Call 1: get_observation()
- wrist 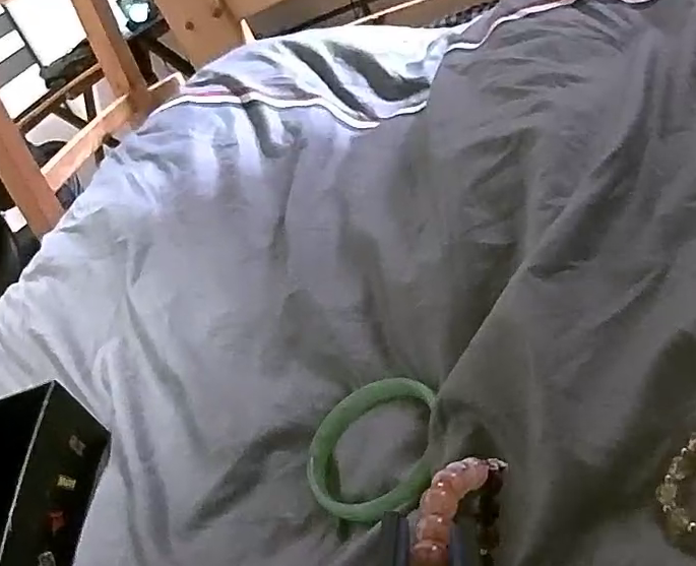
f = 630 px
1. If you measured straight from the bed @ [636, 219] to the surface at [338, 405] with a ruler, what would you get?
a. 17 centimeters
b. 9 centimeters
a
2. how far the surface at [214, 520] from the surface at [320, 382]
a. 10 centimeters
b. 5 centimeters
a
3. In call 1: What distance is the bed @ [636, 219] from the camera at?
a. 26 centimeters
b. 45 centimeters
a
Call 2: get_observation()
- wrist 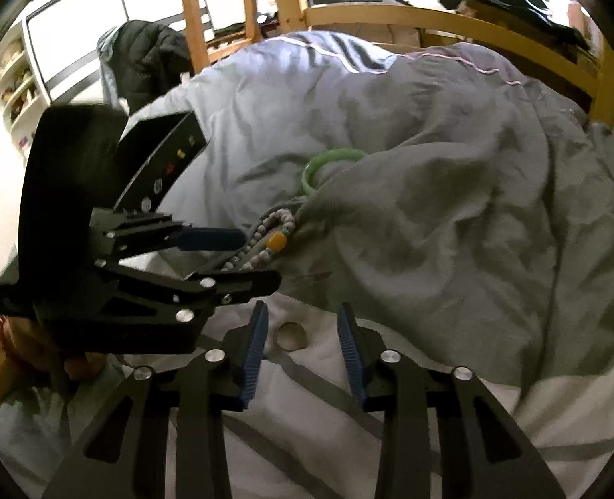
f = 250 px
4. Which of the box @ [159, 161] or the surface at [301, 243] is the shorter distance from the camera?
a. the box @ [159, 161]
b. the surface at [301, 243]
b
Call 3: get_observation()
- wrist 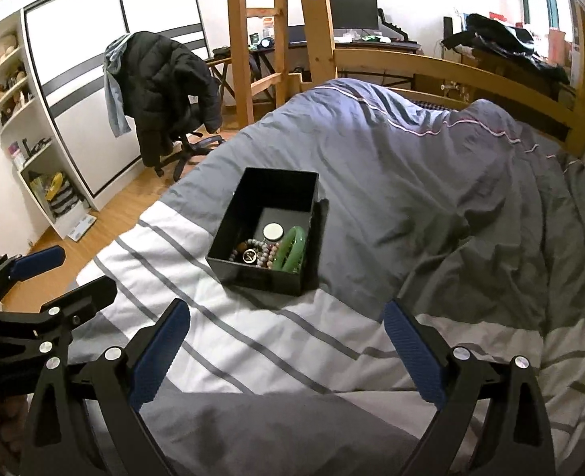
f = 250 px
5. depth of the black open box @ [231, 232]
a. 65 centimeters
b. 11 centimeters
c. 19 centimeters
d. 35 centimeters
d
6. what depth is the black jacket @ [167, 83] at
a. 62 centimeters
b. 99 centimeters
b
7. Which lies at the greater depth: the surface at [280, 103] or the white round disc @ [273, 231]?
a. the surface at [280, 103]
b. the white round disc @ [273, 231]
a
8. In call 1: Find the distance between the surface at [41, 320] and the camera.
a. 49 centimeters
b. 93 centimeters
a
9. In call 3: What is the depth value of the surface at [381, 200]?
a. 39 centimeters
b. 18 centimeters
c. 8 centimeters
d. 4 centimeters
a
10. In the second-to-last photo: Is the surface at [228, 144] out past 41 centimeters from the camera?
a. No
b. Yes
a
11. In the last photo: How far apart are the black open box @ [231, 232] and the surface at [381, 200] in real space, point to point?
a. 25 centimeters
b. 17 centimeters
a
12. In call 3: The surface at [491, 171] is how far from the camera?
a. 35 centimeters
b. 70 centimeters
a
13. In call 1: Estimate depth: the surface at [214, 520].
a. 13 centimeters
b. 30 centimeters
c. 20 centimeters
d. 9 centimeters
b
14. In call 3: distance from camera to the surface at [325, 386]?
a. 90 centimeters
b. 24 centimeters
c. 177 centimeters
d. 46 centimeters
b
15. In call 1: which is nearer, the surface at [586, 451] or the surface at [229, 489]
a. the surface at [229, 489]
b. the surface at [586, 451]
b
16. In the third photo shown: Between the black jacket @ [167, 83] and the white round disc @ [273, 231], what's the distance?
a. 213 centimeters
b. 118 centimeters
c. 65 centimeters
b
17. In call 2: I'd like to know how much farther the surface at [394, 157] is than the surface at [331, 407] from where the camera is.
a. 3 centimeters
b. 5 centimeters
b
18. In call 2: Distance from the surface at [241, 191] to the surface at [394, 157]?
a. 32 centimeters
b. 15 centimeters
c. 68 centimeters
b
